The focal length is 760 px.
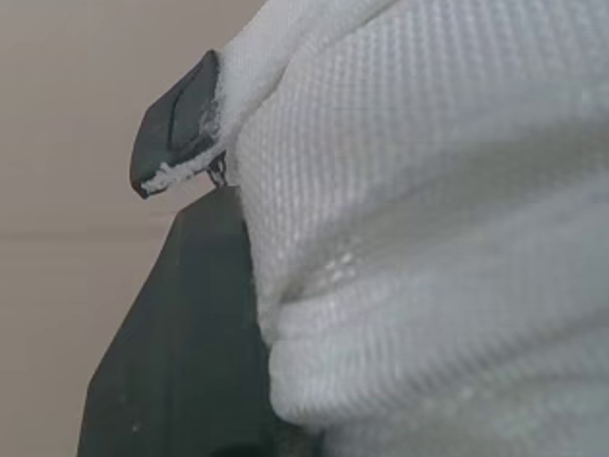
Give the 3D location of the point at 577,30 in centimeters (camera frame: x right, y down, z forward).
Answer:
(2.0, -1.5, 5.8)

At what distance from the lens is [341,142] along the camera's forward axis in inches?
2.43

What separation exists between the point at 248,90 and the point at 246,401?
1.30 inches

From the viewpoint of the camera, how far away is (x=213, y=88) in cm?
8.2

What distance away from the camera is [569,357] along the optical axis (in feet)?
0.19

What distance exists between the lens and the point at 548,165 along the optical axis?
5.8 cm

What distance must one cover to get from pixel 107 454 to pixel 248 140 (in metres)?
0.03

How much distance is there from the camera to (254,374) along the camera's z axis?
0.06 metres

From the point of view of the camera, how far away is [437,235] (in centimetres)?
5.9

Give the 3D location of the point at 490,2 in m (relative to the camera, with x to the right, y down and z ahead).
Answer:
(0.015, -0.018, 0.061)

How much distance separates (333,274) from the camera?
62 mm

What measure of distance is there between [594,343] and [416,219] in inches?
0.59

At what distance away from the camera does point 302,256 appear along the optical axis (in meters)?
0.06

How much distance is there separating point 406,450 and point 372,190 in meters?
0.02

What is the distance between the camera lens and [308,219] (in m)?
0.06

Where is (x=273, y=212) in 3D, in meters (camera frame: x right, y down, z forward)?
(-0.003, -0.001, 0.065)
